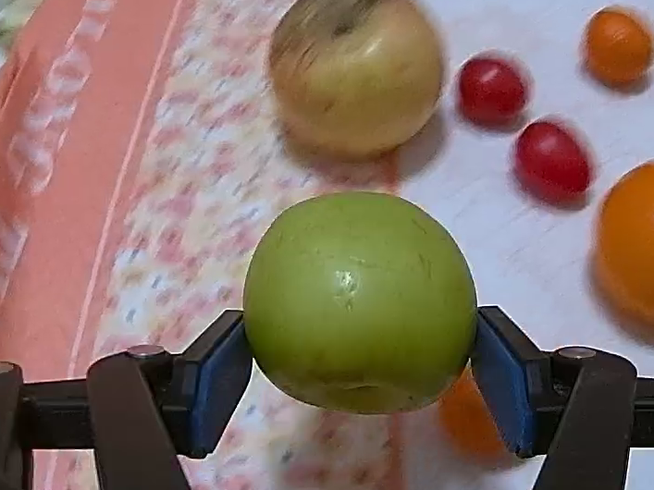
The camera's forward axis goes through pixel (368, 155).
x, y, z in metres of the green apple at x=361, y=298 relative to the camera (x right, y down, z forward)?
(0.000, 0.023, 0.125)
